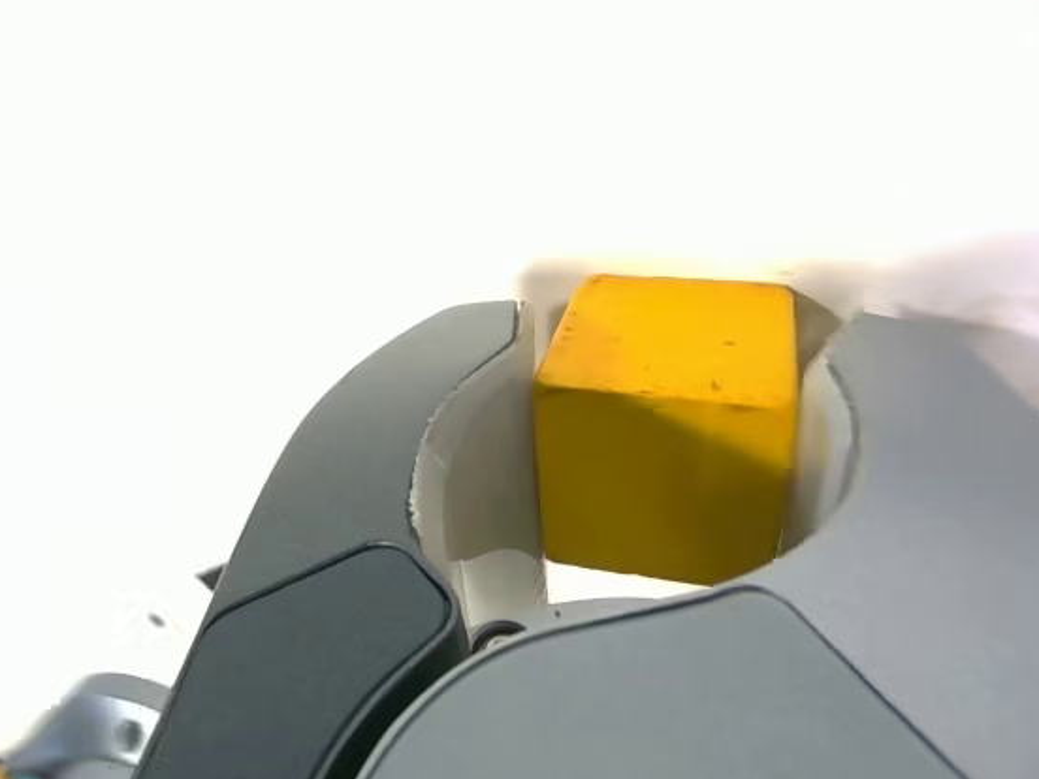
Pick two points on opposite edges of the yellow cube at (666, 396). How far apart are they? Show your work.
Real span: about 5.4 cm
Edges: (657, 576), (672, 279)
Span in pixels = sqrt((672 - 657)^2 + (576 - 279)^2) = 297 px
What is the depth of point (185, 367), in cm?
19.2
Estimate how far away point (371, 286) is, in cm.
16.2
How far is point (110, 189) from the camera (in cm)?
16.7
